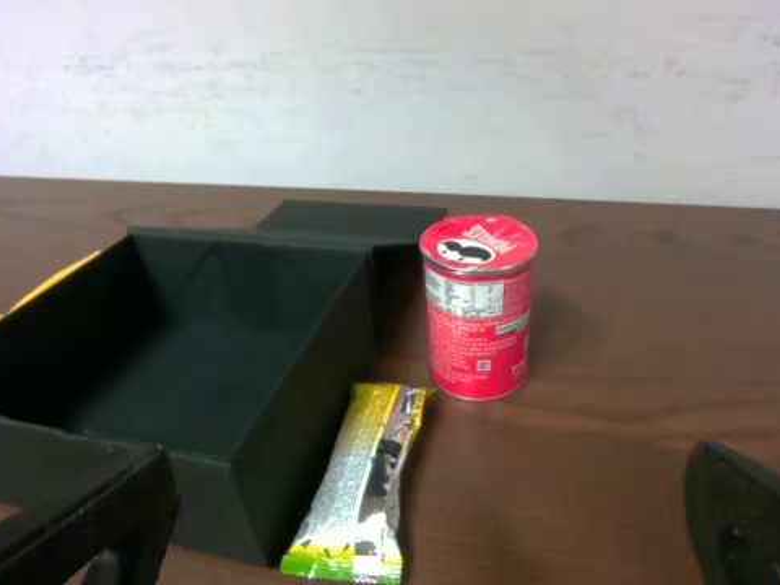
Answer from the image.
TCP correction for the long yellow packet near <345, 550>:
Left: 0.036 meters; down: 0.145 meters.
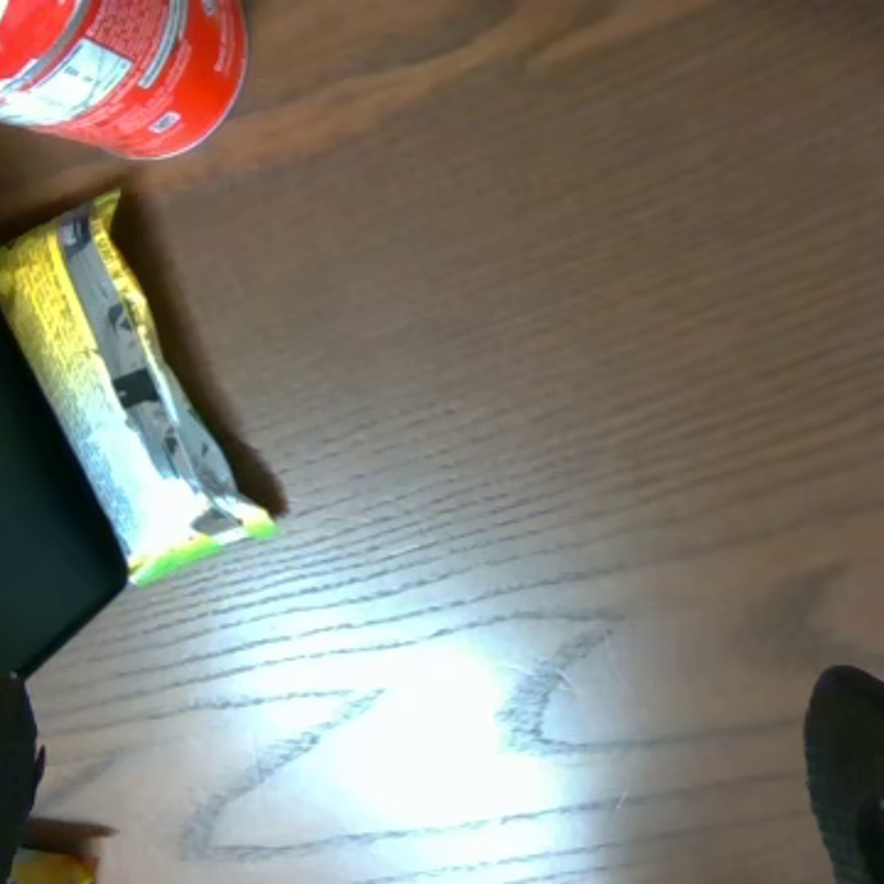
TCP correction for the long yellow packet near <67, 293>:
Left: 0.107 meters; up: 0.010 meters.
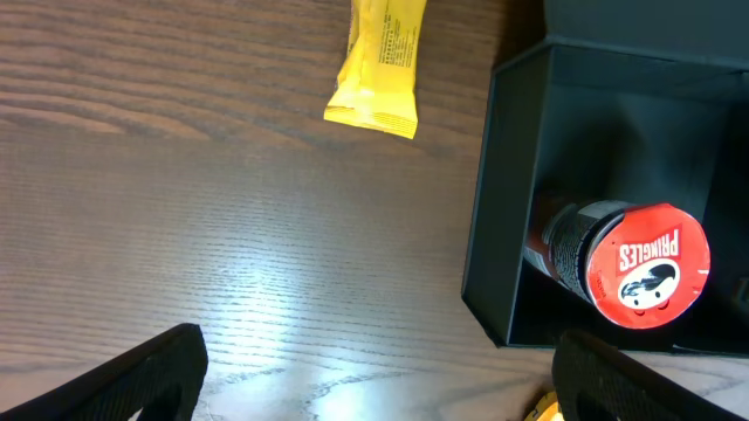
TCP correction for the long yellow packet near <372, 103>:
Left: 0.003 meters; up: 0.024 meters.
